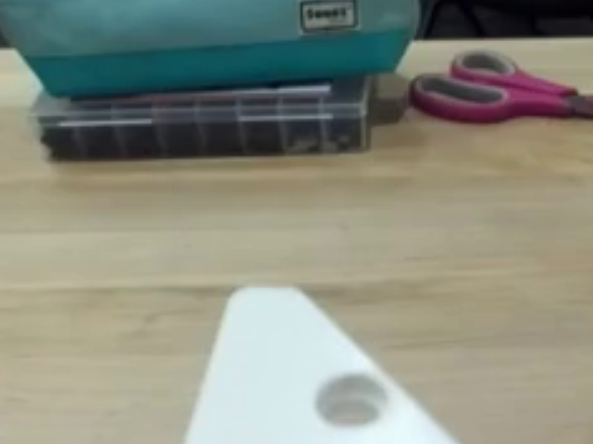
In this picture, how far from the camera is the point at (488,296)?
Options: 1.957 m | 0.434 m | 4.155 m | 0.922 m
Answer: 0.434 m
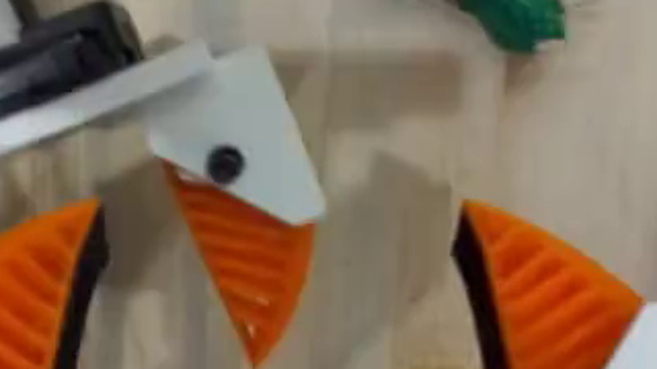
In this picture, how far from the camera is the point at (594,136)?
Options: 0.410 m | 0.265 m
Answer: 0.410 m
